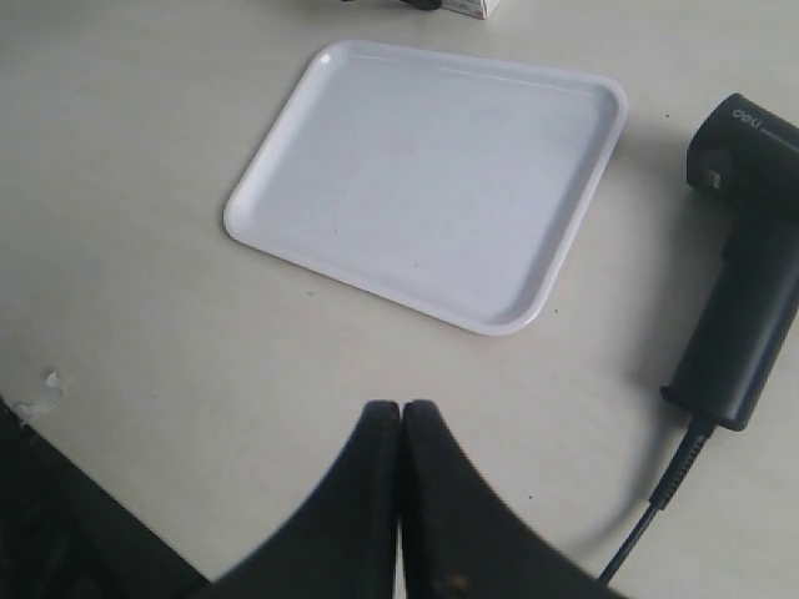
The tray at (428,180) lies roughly 13.2 in from the fingertips.
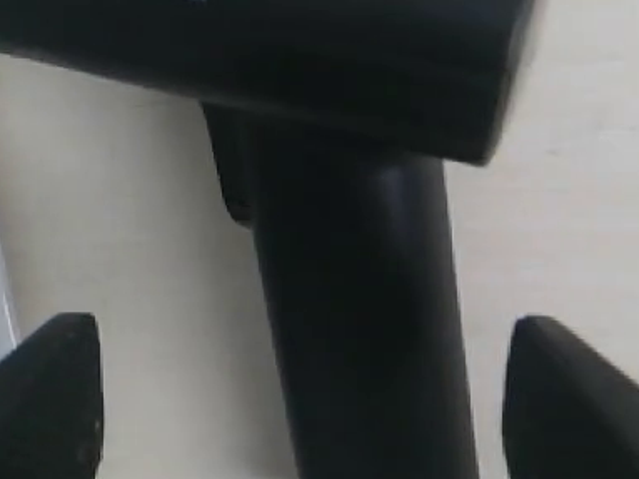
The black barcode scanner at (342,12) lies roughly 2.1 in from the fingertips.
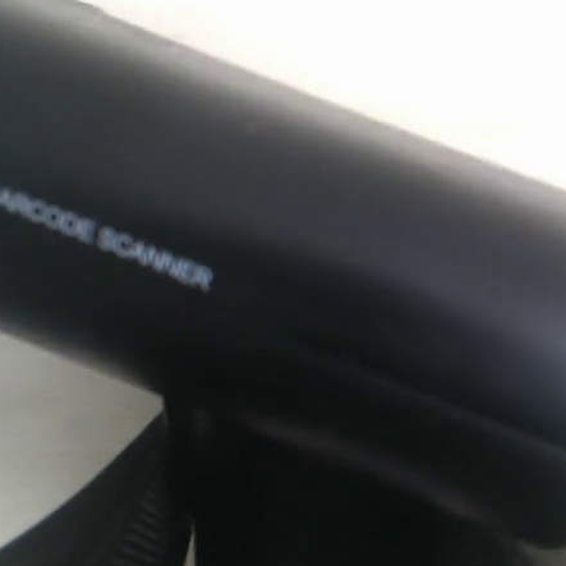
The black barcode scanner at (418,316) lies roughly 2.5 in from the fingertips.
